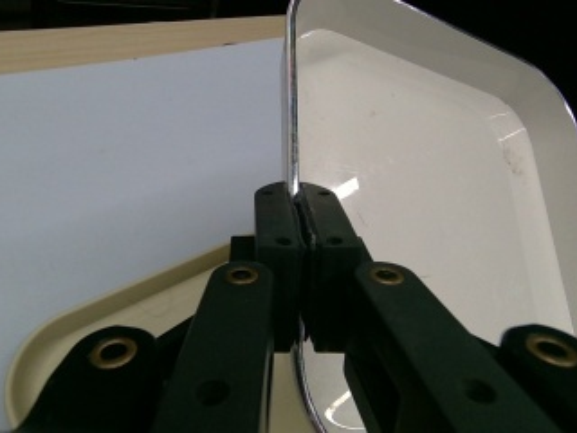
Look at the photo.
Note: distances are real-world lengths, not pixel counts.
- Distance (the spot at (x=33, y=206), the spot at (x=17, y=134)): 67 mm
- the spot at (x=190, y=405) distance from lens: 46 mm
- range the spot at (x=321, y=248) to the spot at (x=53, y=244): 197 mm
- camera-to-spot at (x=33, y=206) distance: 228 mm
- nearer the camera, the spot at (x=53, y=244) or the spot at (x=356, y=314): the spot at (x=356, y=314)
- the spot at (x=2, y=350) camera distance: 175 mm
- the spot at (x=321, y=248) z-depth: 81 mm
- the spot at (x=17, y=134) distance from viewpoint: 258 mm
